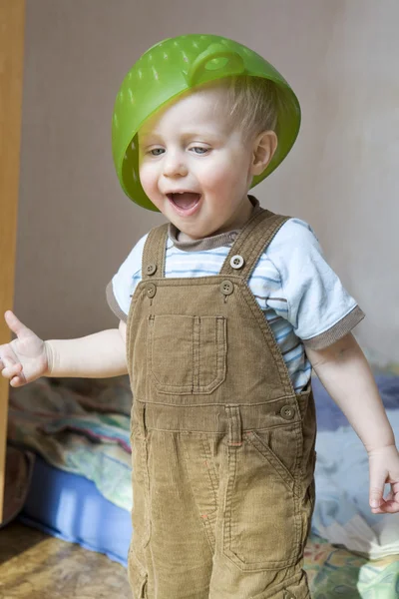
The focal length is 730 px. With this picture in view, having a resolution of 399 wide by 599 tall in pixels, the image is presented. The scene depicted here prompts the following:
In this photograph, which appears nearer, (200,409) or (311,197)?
(200,409)

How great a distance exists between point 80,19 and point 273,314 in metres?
1.73

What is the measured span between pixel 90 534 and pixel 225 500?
0.68 metres

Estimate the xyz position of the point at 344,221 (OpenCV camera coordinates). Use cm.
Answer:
(52, -28, 260)

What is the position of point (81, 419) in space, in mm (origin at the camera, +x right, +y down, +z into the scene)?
(-271, 275, 1667)

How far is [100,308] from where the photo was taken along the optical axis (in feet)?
8.09

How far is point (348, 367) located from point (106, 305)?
65.7 inches

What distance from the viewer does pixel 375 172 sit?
101 inches

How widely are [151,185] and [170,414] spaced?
27 centimetres

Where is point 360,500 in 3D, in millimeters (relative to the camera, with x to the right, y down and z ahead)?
(299, 373, 1351)

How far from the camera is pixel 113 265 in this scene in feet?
8.14

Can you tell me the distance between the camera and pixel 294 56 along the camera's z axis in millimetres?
2551

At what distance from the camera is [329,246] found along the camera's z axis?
2.63 m

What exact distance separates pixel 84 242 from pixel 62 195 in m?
0.17

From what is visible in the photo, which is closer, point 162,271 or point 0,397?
point 162,271

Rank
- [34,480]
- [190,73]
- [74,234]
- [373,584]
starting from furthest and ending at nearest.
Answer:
[74,234] > [34,480] > [373,584] > [190,73]

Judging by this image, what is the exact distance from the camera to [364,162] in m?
2.56

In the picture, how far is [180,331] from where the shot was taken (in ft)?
2.76

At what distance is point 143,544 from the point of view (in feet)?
3.07

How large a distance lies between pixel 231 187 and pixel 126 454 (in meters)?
0.82

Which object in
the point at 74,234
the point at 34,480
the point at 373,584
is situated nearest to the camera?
the point at 373,584

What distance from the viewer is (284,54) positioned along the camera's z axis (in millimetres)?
2545

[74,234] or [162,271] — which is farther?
[74,234]
